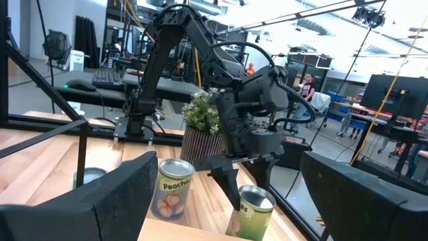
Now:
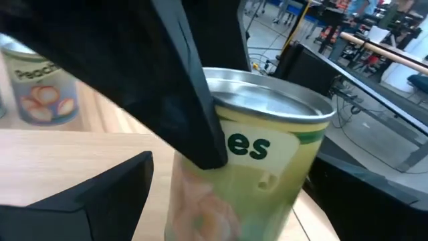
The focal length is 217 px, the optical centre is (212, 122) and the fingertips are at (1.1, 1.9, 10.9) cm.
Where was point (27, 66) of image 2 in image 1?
[170, 182]
